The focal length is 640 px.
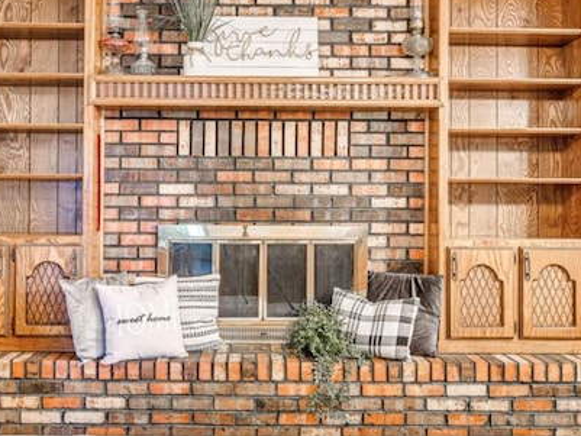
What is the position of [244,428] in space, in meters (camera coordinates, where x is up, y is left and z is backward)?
(-0.95, 0.21, -2.96)

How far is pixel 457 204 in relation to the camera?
12.0ft

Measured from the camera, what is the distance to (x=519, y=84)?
3476 millimetres

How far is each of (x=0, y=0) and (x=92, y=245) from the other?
56.6 inches

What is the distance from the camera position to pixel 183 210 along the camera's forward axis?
348cm

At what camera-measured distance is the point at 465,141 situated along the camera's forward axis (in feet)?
12.0

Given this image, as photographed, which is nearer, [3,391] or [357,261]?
[3,391]

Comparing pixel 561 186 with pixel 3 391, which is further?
pixel 561 186

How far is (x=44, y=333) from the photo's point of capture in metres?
3.20

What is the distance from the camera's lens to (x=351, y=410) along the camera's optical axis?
9.81 ft

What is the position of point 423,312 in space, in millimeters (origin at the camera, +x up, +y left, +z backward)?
(-463, -654, -3236)

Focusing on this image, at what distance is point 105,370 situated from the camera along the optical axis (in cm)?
293

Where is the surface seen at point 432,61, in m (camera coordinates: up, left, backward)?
(0.85, -0.76, -3.50)

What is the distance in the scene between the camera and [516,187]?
12.0ft

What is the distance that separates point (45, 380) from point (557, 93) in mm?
3058

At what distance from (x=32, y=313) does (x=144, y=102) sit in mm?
1204

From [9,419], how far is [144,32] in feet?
6.70

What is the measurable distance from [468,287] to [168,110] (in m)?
1.84

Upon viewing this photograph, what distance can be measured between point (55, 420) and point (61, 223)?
105 centimetres

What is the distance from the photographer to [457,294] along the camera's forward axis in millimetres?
3370
